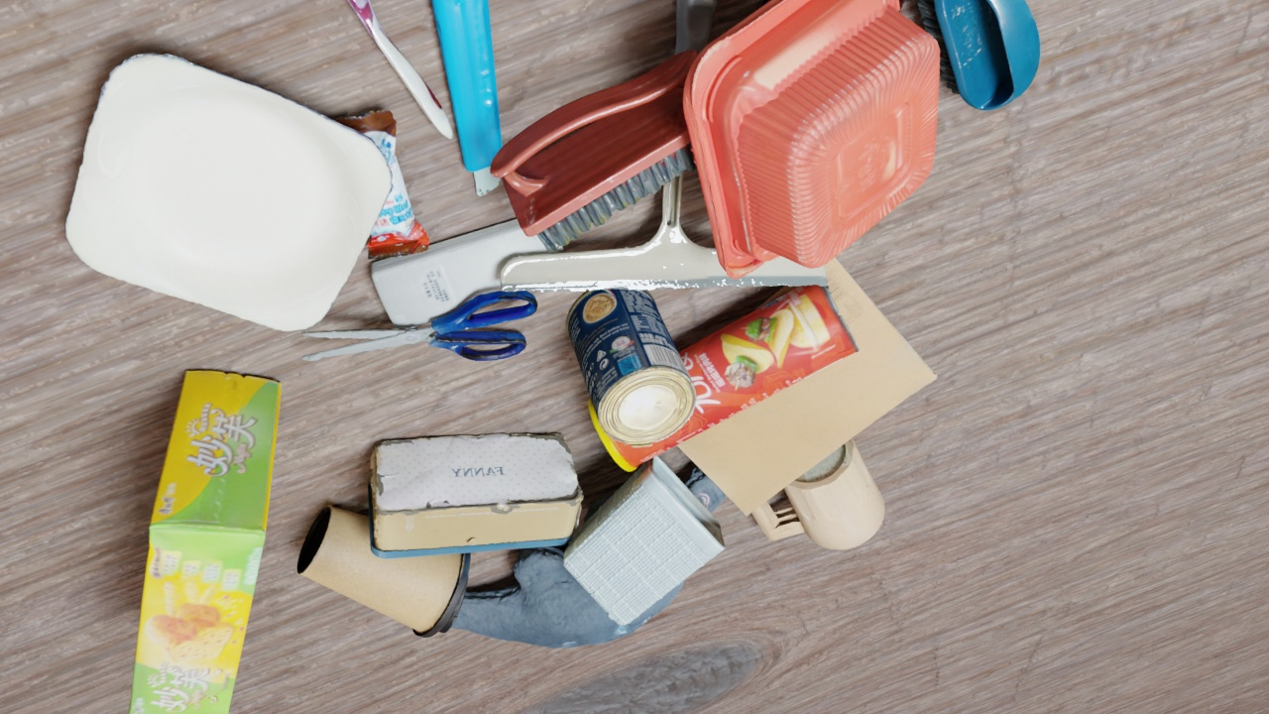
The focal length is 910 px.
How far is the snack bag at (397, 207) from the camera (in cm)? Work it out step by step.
Edge pixels: (367, 110), (401, 254)
Physical size parallel to the image plane ~ 9.7 cm
Apparent size = sqrt((401 - 367)**2 + (254 - 110)**2) = 148 px
Depth = focal length * physical size / apparent size = 910 * 9.7 / 148 = 59.6 cm
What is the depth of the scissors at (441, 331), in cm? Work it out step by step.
Edge pixels: (304, 335), (523, 334)
Physical size parallel to the image plane ~ 15.9 cm
Apparent size = sqrt((523 - 304)**2 + (335 - 334)**2) = 219 px
Depth = focal length * physical size / apparent size = 910 * 15.9 / 219 = 66.1 cm
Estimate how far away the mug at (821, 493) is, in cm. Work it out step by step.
Edge pixels: (765, 536), (865, 464)
Physical size parallel to the image plane ~ 12.0 cm
Apparent size = sqrt((865 - 765)**2 + (536 - 464)**2) = 123 px
Depth = focal length * physical size / apparent size = 910 * 12.0 / 123 = 88.8 cm
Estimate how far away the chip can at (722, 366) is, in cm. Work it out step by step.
Edge pixels: (599, 438), (837, 311)
Physical size parallel to the image plane ~ 21.9 cm
Apparent size = sqrt((837 - 599)**2 + (438 - 311)**2) = 270 px
Depth = focal length * physical size / apparent size = 910 * 21.9 / 270 = 73.8 cm
